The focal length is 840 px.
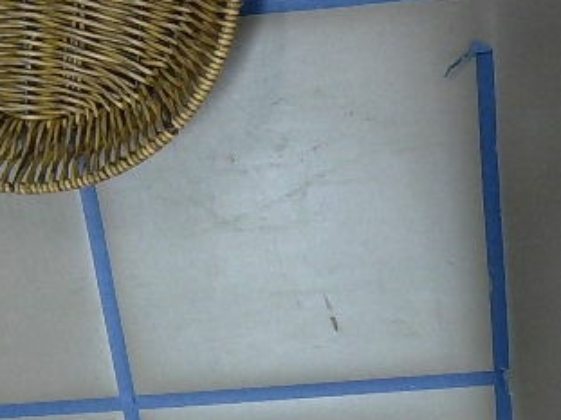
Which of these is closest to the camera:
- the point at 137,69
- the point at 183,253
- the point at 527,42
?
the point at 527,42

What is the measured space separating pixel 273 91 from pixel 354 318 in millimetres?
149

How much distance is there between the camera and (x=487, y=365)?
0.520 metres

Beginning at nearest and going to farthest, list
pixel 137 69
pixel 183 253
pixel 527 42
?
1. pixel 527 42
2. pixel 137 69
3. pixel 183 253

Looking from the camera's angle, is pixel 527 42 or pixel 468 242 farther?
pixel 468 242

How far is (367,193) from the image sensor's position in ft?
1.643

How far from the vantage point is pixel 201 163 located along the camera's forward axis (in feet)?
1.677

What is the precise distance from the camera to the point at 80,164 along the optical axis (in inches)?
19.34

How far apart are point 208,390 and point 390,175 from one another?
0.612 ft

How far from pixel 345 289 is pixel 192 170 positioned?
11.7 centimetres

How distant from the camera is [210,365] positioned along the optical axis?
55.0 centimetres

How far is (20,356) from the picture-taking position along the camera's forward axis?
0.568 m

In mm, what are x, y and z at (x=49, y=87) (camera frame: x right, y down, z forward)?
(-130, -70, 505)

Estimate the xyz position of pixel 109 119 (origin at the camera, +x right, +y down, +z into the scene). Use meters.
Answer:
(-0.096, -0.051, 0.499)

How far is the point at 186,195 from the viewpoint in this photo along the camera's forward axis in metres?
0.519

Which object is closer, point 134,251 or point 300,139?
point 300,139

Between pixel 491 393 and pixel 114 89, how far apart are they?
29.5cm

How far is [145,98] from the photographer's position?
19.37 inches

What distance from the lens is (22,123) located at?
511 mm

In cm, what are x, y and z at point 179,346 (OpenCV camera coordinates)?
(-6.3, 8.7, 54.9)

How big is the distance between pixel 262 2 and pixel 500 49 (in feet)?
0.446

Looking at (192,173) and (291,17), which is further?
(192,173)

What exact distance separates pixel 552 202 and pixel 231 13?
0.213m
